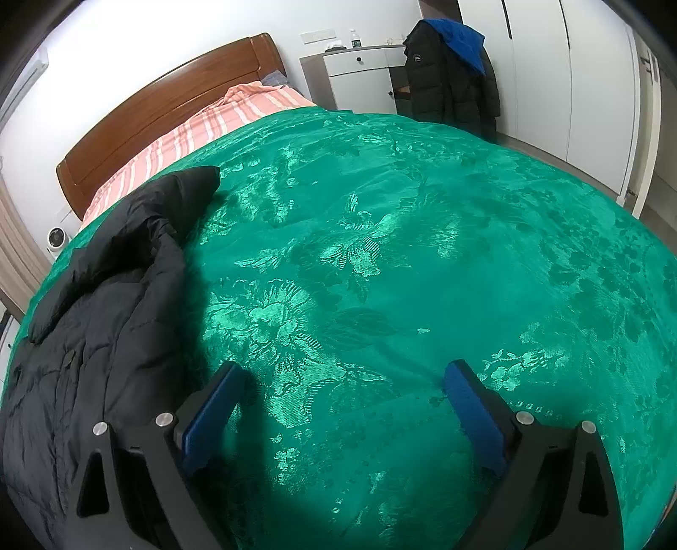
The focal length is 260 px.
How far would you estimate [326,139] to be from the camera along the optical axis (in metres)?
0.31

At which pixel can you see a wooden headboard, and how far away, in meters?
(161, 110), 1.107 meters

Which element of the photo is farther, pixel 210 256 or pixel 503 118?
pixel 503 118

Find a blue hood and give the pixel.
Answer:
(463,46)

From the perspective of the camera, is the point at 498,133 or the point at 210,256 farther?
the point at 498,133

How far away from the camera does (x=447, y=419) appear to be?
90 mm

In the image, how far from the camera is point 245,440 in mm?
97

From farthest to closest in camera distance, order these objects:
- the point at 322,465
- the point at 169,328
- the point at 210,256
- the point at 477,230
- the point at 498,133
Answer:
1. the point at 498,133
2. the point at 210,256
3. the point at 477,230
4. the point at 169,328
5. the point at 322,465

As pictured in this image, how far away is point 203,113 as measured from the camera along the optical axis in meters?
1.17

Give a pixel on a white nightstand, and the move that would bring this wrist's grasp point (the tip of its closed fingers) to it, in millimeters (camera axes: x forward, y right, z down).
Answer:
(360, 76), offset (1067, 114, -1336)

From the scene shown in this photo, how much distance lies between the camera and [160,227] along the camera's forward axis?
0.568 feet

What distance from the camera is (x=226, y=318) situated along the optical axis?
0.482 feet

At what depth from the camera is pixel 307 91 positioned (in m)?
1.52

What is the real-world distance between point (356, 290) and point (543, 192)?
17.9cm

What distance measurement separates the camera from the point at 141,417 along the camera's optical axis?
80 mm

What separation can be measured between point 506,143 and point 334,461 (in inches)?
82.93

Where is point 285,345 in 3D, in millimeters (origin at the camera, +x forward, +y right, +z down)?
(126, -28, 27)

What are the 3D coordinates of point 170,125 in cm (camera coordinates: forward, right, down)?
(118.6, -111.9, -108.1)

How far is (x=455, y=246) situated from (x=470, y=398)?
0.312 ft

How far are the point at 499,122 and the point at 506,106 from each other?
0.16 metres
